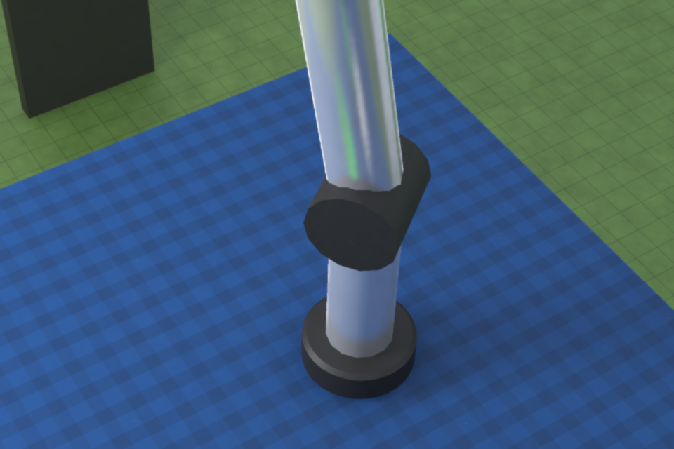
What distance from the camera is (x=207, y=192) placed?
131.3 cm

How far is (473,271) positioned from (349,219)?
0.936 ft

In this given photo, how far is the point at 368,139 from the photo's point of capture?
0.958 m

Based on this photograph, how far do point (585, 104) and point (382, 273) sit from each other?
5.990ft

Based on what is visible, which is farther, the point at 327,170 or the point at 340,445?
the point at 340,445

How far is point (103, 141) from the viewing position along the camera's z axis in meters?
2.685

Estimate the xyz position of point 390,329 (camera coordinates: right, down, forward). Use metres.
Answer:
(0.045, 0.089, 1.135)

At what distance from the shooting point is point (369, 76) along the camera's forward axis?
923 millimetres

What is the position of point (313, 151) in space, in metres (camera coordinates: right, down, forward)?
(-0.024, -0.074, 1.356)

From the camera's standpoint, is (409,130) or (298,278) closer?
(298,278)

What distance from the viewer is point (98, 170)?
1.329 meters

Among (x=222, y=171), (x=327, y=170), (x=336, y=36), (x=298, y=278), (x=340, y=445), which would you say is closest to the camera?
(x=336, y=36)

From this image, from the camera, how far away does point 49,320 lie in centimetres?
120.0

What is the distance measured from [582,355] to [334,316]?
0.236 metres

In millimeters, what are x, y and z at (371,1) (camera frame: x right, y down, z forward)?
(22, -148, 886)

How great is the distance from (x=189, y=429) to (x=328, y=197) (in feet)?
0.859

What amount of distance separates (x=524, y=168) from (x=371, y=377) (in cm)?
32.8

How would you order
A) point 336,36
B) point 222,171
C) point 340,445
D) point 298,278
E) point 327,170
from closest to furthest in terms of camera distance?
point 336,36 < point 327,170 < point 340,445 < point 298,278 < point 222,171

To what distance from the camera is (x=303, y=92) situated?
1.416 m

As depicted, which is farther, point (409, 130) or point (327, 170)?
point (409, 130)

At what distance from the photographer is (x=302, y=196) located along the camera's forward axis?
1313 millimetres

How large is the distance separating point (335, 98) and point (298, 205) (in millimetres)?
379

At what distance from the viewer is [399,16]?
297.9 centimetres
